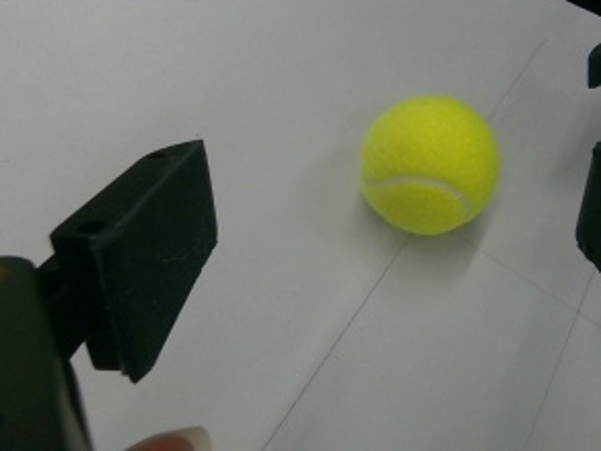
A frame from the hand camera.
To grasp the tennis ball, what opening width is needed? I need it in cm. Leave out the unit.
6.2
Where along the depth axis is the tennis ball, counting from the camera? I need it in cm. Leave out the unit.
18.8
